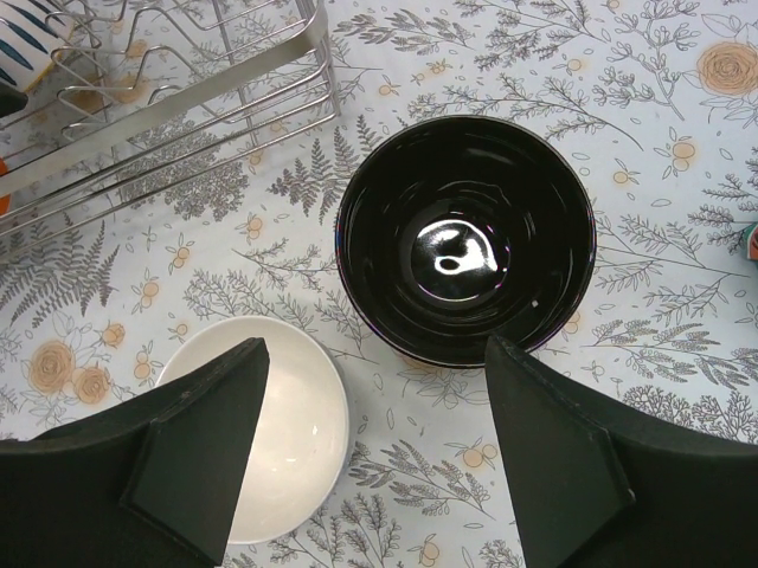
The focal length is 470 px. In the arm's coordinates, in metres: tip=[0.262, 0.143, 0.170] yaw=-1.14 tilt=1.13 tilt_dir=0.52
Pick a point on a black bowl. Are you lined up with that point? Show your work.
Black bowl: pixel (467, 221)
Going straight down, the gripper lands at: (426, 379)
Offset right in the image ≈ 0.031 m
Offset up in the image ≈ 0.076 m
Image right, in the arm's axes = (cos(yaw), sin(yaw)) = (cos(-1.14), sin(-1.14)) = (0.418, -0.909)
Image up, in the arm's axes = (-sin(yaw), cos(yaw)) = (0.909, 0.418)
Move = offset right × image right + offset up × image up = 0.031 × (0.418, -0.909) + 0.076 × (0.909, 0.418) = (0.082, 0.004) m
New position = tip + move = (0.262, 0.143) + (0.082, 0.004) = (0.344, 0.147) m
Length of the move = √(0.082² + 0.004²) = 0.082 m
Lined up (within 0.02 m)? 0.082 ≥ 0.02, so no
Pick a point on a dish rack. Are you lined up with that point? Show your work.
Dish rack: pixel (159, 85)
Going straight down, the gripper lands at: (426, 379)
Offset right in the image ≈ -0.218 m
Offset up in the image ≈ 0.246 m
Image right, in the arm's axes = (cos(yaw), sin(yaw)) = (cos(-1.14), sin(-1.14)) = (0.418, -0.909)
Image up, in the arm's axes = (-sin(yaw), cos(yaw)) = (0.909, 0.418)
Move = offset right × image right + offset up × image up = -0.218 × (0.418, -0.909) + 0.246 × (0.909, 0.418) = (0.132, 0.301) m
New position = tip + move = (0.262, 0.143) + (0.132, 0.301) = (0.394, 0.444) m
Length of the move = √(0.132² + 0.301²) = 0.329 m
Lined up (within 0.02 m)? 0.329 ≥ 0.02, so no
